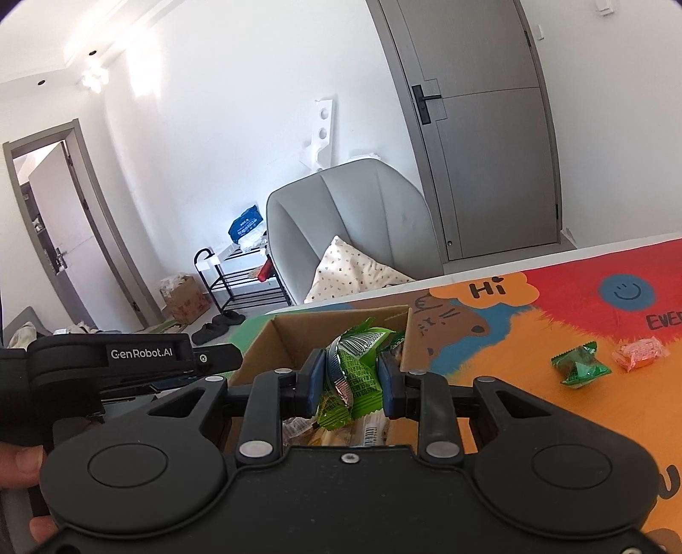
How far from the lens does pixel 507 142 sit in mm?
1547

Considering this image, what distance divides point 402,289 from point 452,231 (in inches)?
59.50

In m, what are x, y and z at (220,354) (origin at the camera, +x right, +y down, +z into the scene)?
(-0.076, 0.043, 0.171)

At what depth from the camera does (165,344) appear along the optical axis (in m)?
0.125

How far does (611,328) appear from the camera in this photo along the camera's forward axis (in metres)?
0.284

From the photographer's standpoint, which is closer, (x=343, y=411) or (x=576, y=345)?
(x=343, y=411)

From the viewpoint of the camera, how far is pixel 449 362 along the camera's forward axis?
34.6 centimetres

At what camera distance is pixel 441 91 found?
58.29 inches

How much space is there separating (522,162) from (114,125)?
3001 millimetres

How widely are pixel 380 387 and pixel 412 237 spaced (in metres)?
0.820

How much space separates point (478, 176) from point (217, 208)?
5.691 feet

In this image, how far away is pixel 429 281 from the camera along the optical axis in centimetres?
50.8

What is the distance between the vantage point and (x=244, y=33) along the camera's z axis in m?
1.434

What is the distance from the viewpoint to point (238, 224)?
1.946 m

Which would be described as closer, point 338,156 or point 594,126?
point 594,126

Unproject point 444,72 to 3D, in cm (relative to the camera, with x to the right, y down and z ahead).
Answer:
(51.7, -114.3, 141.9)

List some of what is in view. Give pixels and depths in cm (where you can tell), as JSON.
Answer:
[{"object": "green snack packet", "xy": [354, 375], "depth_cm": 12.6}, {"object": "orange packet", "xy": [639, 353]}]

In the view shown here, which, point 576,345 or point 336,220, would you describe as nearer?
point 576,345
